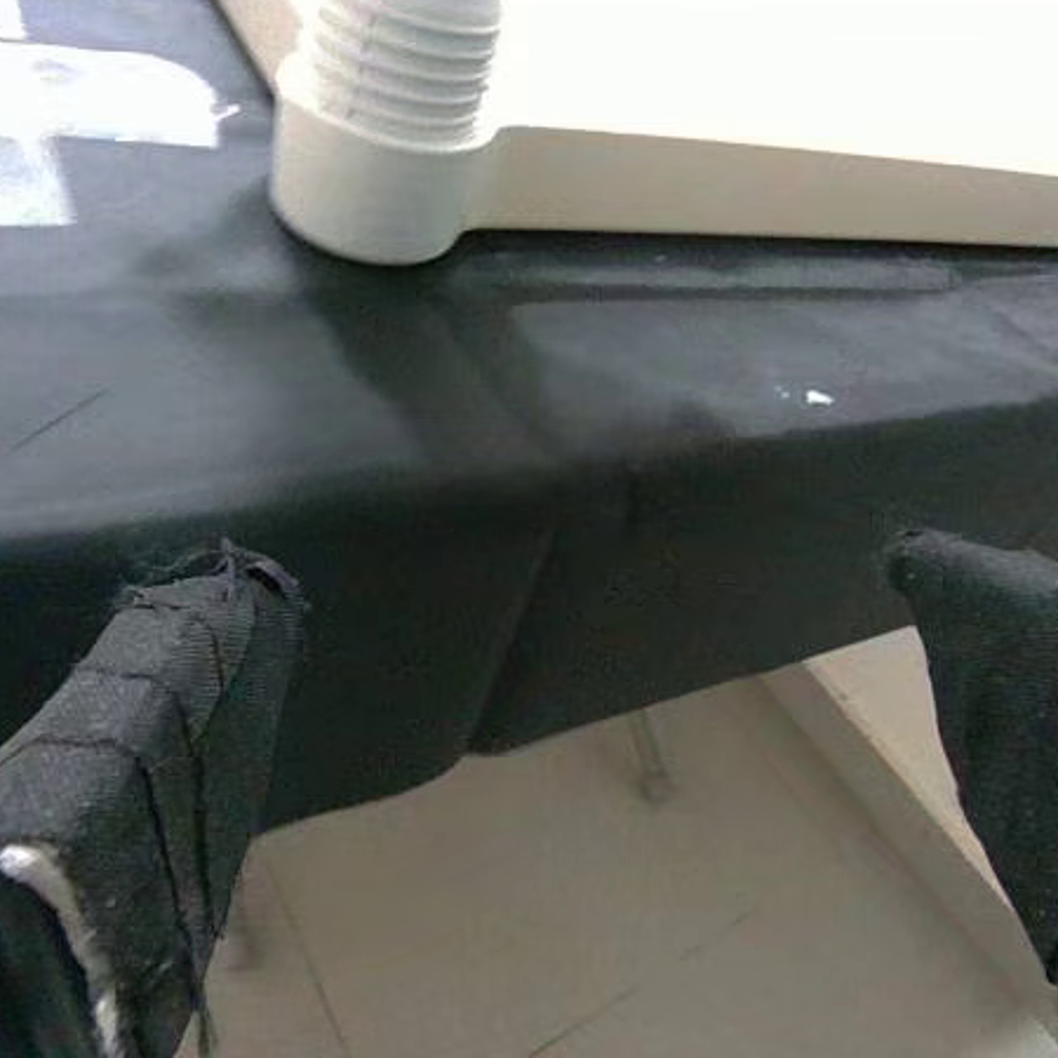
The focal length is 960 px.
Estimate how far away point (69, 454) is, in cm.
16.8
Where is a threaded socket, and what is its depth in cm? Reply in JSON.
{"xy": [391, 106], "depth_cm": 21.9}
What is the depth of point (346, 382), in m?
0.202
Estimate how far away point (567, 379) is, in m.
0.227
